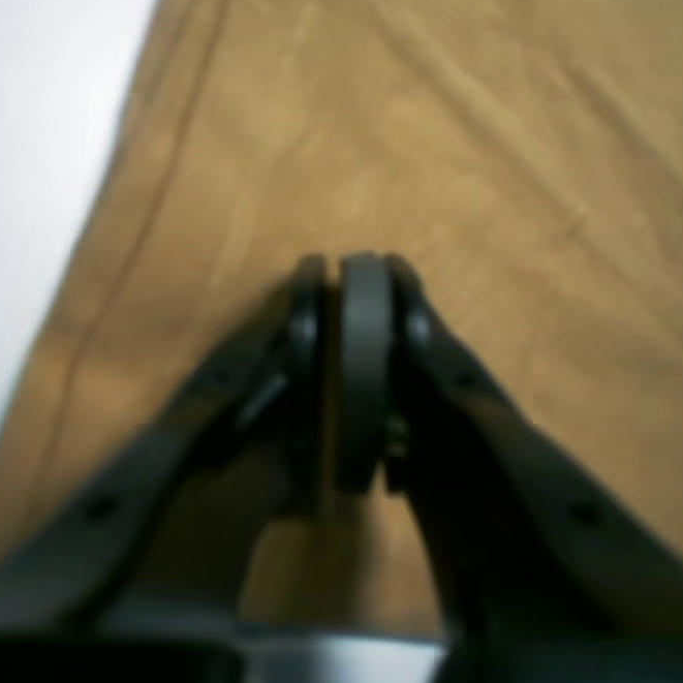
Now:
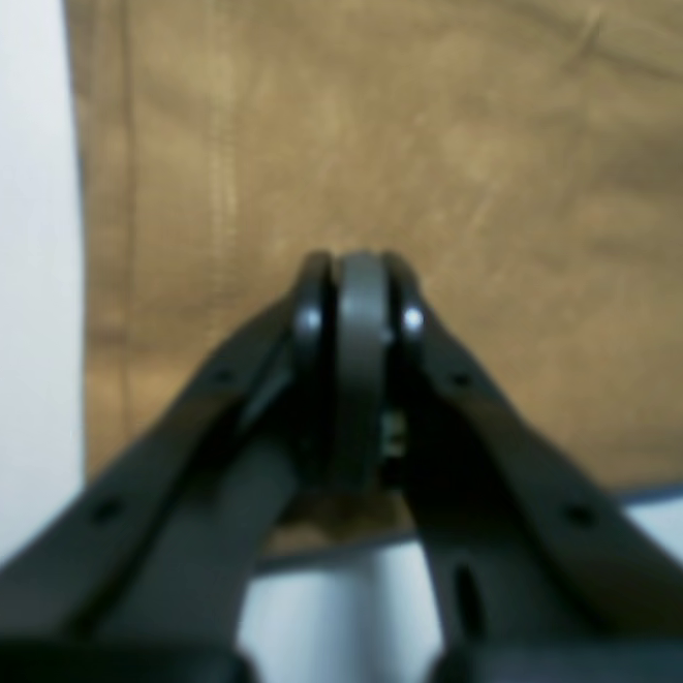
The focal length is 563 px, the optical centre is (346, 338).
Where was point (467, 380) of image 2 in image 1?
on the gripper
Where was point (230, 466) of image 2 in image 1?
on the gripper
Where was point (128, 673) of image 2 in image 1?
on the gripper
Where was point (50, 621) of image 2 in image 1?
on the gripper
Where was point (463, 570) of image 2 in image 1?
on the gripper
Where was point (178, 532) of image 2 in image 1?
on the gripper
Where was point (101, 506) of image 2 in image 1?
on the gripper
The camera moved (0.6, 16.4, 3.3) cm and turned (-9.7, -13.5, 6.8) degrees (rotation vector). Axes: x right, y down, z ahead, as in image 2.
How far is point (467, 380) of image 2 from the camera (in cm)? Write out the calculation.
Match in image 1: it moves with the camera, so can't triangulate
Depth by eye ≈ 9.0 cm
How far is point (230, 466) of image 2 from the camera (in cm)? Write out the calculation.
Match in image 1: it moves with the camera, so can't triangulate
Depth by eye ≈ 8.0 cm
